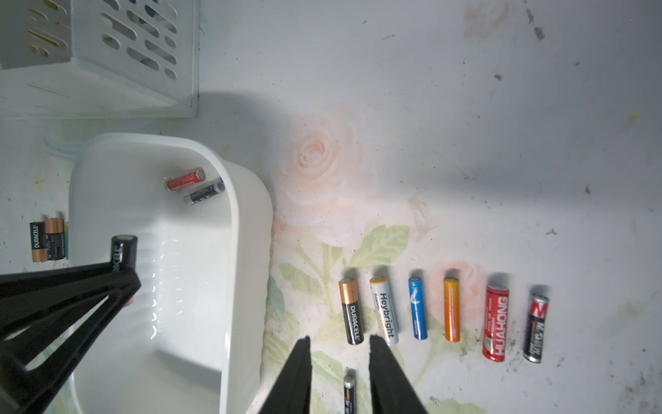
Say the depth of the red battery near x=497, y=294.

Around 16.0 cm

Say the depth of the Duracell battery near x=348, y=283.

Around 18.7 cm

Say the depth of the orange battery near x=451, y=285.

Around 17.0 cm

how far left or right do the fingers have to go to be in line with the red battery near x=497, y=294

Right 11.3 cm

how far is the orange battery near x=451, y=285 off the gripper centerline, left or right?

Right 8.6 cm

Where does the Duracell battery near x=348, y=283 sit laterally compared with the fingertips?

Right 1.1 cm

